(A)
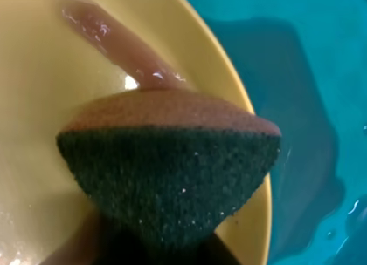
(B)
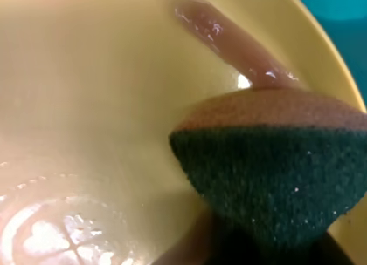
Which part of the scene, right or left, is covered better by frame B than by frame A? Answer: left
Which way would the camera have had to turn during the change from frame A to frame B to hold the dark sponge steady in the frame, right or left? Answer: right
